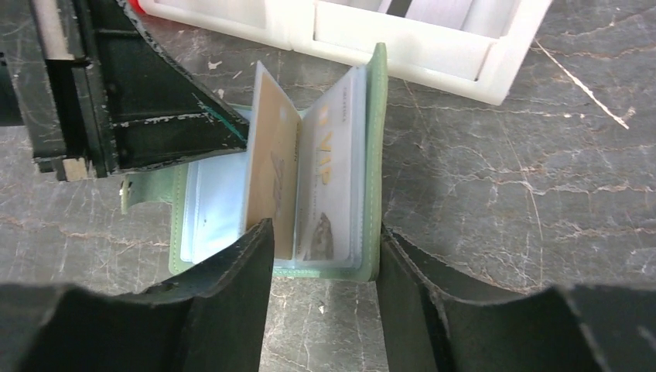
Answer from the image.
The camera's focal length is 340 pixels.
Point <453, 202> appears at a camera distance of 7.2 in.
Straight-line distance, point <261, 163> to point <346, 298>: 3.5 in.
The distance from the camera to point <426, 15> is 8.2 in.
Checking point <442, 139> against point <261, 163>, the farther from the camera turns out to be point <442, 139>.
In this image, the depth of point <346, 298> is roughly 7.2 in.
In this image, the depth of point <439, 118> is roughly 7.7 in.
